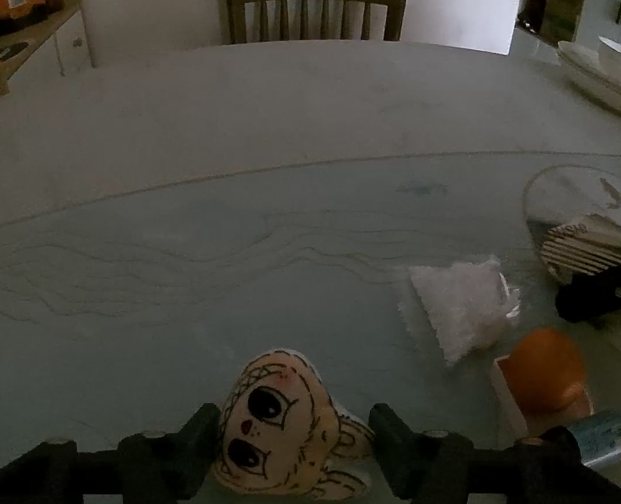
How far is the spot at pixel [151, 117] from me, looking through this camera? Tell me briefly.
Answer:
0.356 m.
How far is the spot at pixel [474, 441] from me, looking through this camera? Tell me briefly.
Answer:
0.158 m.
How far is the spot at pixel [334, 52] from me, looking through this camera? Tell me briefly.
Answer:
0.497 m.
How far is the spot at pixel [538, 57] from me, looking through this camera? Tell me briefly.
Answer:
2.472 m.
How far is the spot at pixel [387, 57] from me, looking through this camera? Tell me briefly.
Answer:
0.495 m.
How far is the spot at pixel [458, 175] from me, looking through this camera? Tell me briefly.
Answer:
0.304 m.
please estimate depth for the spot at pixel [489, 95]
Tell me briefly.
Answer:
Somewhere near 0.438 m.
